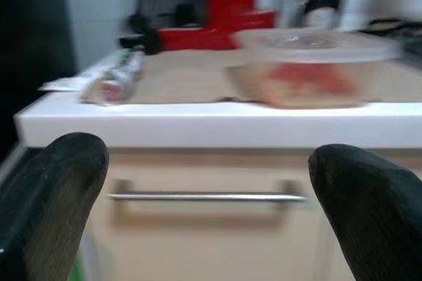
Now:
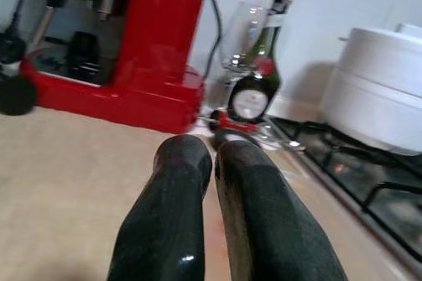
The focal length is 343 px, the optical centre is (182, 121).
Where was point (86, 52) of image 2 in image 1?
[187, 16]
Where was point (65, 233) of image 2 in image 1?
[193, 78]
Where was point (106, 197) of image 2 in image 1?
[214, 68]
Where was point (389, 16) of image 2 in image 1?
out of view
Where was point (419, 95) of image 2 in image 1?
out of view
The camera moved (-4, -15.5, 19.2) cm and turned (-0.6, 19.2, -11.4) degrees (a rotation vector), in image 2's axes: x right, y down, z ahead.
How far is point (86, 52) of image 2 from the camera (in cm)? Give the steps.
Same point in image 1: (187, 16)
Lens distortion: small
Without the rotation = (187, 16) rotated by (0.6, -19.2, 11.4) degrees = (92, -1)
Disparity in y = -1 - 52 = -53 px
Pixels from centre = -1 - 121 = -122 px
Depth = (focal length * move down - pixels from centre * move ahead) / disparity = (343 * (-15.5) - (-122) * 19.2) / (-53) = (-5316.5 - (-2342.4)) / (-53) = -2974.1 / (-53) = 56.1 cm
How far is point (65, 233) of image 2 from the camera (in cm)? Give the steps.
Same point in image 1: (193, 78)
Lens distortion: small
Without the rotation = (193, 78) rotated by (0.6, -19.2, 11.4) degrees = (85, 64)
Disparity in y = 64 - 233 = -169 px
Pixels from centre = 64 - 121 = -57 px
Depth = (focal length * move down - pixels from centre * move ahead) / disparity = (343 * (-15.5) - (-57) * 19.2) / (-169) = (-5316.5 - (-1094.4)) / (-169) = -4222.1 / (-169) = 25.0 cm
